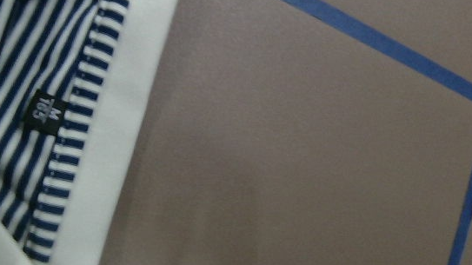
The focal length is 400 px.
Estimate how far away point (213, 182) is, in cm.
18.7
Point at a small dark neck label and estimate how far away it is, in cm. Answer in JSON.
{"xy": [44, 113], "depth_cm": 15.5}
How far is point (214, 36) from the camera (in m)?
0.185
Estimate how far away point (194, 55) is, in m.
0.182
